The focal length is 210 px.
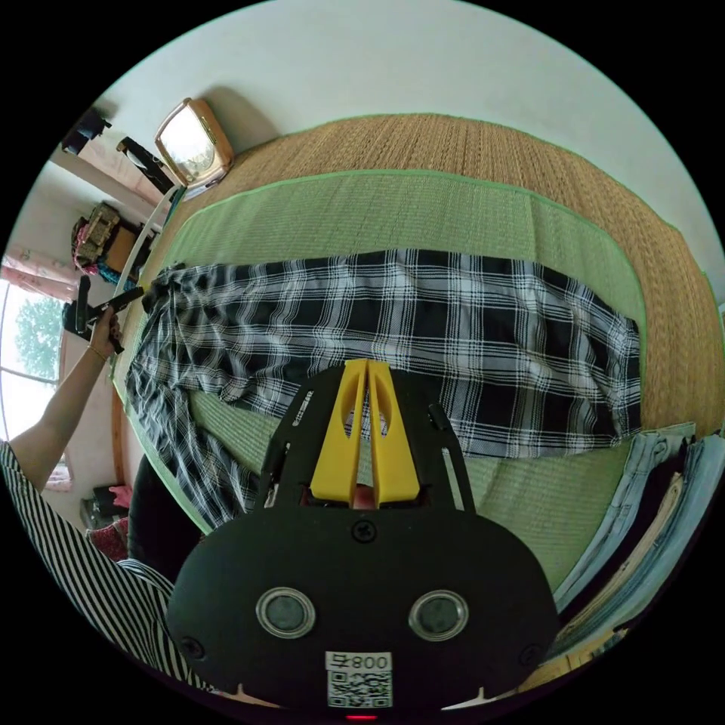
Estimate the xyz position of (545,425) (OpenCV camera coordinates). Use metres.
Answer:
(0.177, 0.055, 0.160)

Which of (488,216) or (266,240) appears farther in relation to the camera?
(266,240)

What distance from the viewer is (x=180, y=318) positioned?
13.26 inches

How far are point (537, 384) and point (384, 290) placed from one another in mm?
188

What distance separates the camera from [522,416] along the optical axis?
169 millimetres

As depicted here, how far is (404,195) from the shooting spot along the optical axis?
9.22 inches

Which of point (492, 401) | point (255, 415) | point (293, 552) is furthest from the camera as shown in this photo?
point (255, 415)

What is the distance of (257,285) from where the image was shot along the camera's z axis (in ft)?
0.913

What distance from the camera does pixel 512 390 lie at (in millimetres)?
176

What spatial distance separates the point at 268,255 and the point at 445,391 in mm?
315

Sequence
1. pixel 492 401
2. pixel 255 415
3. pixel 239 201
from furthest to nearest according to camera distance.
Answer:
pixel 239 201 → pixel 255 415 → pixel 492 401

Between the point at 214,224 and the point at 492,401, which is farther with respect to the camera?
the point at 214,224

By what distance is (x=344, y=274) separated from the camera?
0.241m

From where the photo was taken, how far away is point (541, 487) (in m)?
0.153

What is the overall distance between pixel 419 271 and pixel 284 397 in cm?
21.3

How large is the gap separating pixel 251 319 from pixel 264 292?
1.70 inches

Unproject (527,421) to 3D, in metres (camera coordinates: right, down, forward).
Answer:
(0.156, 0.050, 0.166)

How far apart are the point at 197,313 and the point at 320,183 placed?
32.5 centimetres

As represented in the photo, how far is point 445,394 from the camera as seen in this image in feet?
0.640

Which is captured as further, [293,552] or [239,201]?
[239,201]

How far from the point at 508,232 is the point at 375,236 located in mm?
168

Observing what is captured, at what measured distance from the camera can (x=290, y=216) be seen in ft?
0.936

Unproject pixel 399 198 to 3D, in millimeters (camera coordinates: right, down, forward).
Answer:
(46, -235, 236)
